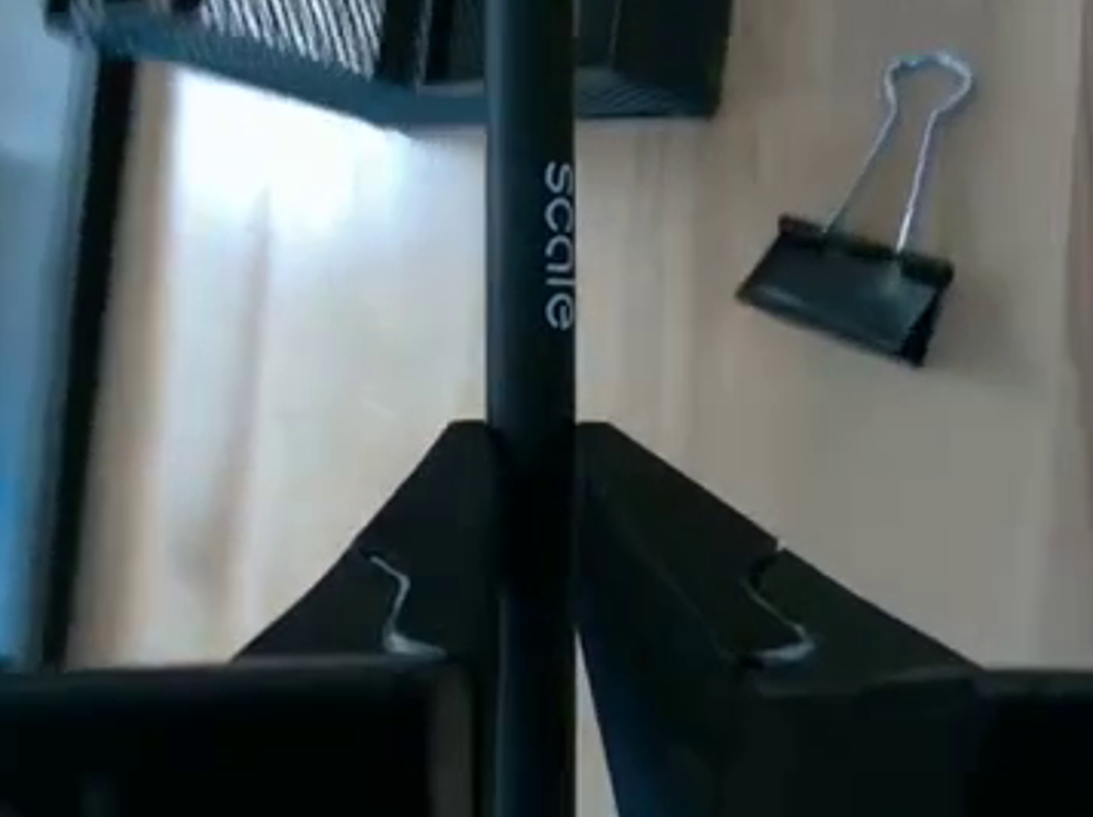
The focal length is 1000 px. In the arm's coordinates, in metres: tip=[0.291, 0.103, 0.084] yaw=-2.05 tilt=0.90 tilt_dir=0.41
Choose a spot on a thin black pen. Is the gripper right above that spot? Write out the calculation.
Thin black pen: pixel (531, 203)
Spot straight below the gripper: (925, 474)
Error right in the image ~ 0.011 m (measured in the arm's xy plane; from this camera angle, the point appears left of the landing spot)
Error up in the image ~ 0.026 m
Image right, in the arm's axes = (cos(yaw), sin(yaw)) = (cos(-2.05), sin(-2.05)) = (-0.461, -0.887)
Image up, in the arm's axes = (-sin(yaw), cos(yaw)) = (0.887, -0.461)
Move = error right * image right + error up * image up = 0.011 * (-0.461, -0.887) + 0.026 * (0.887, -0.461) = (0.018, -0.022) m
New position = tip + move = (0.291, 0.103) + (0.018, -0.022) = (0.309, 0.081) m
Length of the move = sqrt(0.018**2 + (-0.022)**2) = 0.028 m
Lined up (within 0.02 m)? 0.028 >= 0.02, so no
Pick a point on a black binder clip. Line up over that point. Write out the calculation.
Black binder clip: pixel (849, 270)
Spot straight below the gripper: (925, 474)
Error right in the image ~ -0.010 m
Error up in the image ~ 0.040 m
Image right, in the arm's axes = (cos(yaw), sin(yaw)) = (cos(-2.05), sin(-2.05)) = (-0.461, -0.887)
Image up, in the arm's axes = (-sin(yaw), cos(yaw)) = (0.887, -0.461)
Move = error right * image right + error up * image up = -0.010 * (-0.461, -0.887) + 0.040 * (0.887, -0.461) = (0.040, -0.010) m
New position = tip + move = (0.291, 0.103) + (0.040, -0.010) = (0.331, 0.093) m
Length of the move = sqrt(0.040**2 + (-0.010)**2) = 0.041 m
Lined up before moving (within 0.02 m)? 0.041 >= 0.02, so no
